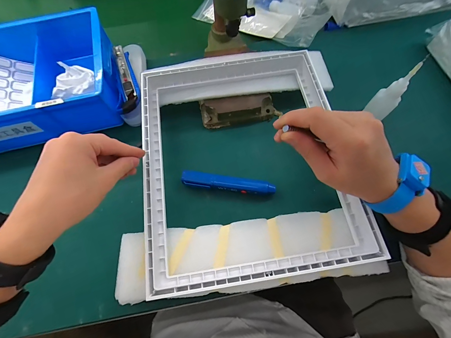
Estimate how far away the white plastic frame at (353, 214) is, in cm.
31.8
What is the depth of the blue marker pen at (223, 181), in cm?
35.1
